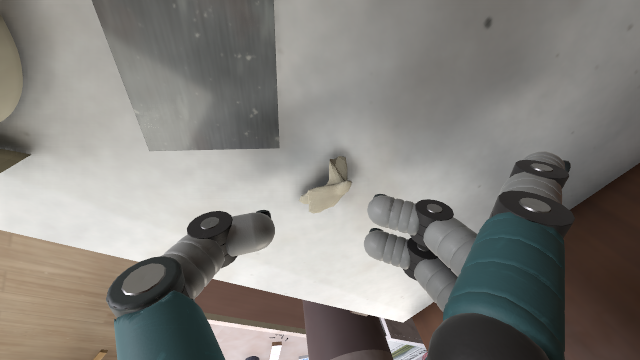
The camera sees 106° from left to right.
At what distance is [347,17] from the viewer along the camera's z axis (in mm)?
118

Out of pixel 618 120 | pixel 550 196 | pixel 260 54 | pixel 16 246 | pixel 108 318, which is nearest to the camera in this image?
pixel 550 196

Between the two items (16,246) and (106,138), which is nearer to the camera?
(106,138)

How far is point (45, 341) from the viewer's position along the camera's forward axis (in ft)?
4.833

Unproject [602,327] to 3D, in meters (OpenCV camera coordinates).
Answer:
(0.230, 0.120, 0.197)

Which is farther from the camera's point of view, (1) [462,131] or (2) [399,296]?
(2) [399,296]

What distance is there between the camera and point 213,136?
140 mm

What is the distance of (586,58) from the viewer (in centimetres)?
15.1

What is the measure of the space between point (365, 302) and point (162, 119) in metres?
0.270

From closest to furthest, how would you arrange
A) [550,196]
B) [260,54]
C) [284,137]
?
[550,196] → [260,54] → [284,137]

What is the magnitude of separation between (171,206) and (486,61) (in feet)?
0.714

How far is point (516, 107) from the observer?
0.535 ft

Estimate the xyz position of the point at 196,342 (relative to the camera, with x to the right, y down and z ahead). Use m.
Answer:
(-0.036, 0.047, 0.070)

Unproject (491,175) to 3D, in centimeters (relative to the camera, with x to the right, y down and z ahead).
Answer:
(13.9, -0.4, 19.6)

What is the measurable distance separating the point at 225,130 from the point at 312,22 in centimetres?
7.3

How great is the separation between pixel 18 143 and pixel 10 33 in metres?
0.057

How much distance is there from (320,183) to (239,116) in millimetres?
70

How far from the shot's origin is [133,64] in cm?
11.4

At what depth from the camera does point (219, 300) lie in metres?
1.073

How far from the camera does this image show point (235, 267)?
21.0cm

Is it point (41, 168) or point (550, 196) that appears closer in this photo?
point (550, 196)

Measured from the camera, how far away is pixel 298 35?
119mm

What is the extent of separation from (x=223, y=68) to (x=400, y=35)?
9.3cm
